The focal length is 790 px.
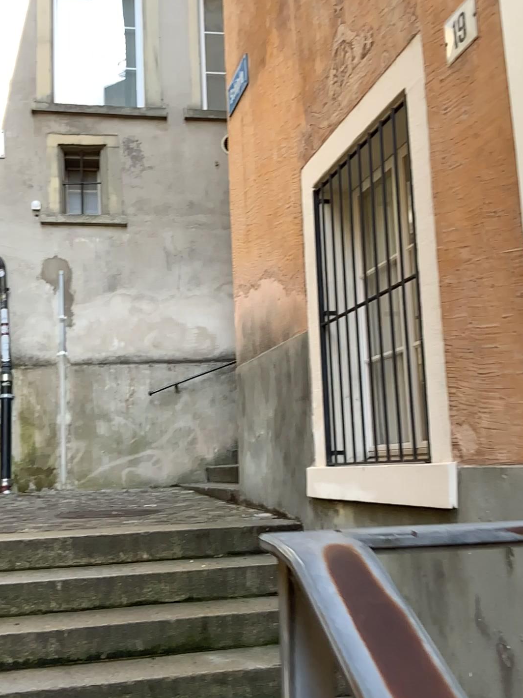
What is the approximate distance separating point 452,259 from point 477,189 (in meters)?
0.27

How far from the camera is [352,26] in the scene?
3.57 metres

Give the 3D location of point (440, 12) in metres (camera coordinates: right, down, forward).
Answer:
(0.63, -1.18, 2.82)

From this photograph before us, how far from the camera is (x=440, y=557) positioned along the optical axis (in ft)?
9.34

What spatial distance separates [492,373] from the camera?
2.47 m

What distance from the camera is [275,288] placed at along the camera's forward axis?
474 centimetres

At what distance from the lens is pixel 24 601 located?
3500 millimetres

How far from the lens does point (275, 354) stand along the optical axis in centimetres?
466

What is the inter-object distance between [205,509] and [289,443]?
601mm

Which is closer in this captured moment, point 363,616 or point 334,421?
point 363,616

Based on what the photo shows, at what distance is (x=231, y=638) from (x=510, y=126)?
2326 millimetres

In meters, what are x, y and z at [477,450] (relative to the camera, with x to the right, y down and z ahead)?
(0.69, 0.33, 2.55)

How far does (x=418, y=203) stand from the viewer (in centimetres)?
299

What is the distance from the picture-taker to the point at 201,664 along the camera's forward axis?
313 centimetres

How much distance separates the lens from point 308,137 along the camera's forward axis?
160 inches

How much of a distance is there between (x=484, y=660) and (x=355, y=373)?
66.3 inches

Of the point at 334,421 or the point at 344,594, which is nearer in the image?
the point at 344,594

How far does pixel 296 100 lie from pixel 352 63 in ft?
2.22

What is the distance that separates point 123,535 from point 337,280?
1.70m

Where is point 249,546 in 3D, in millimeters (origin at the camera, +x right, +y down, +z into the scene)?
(-64, 1032, 4099)
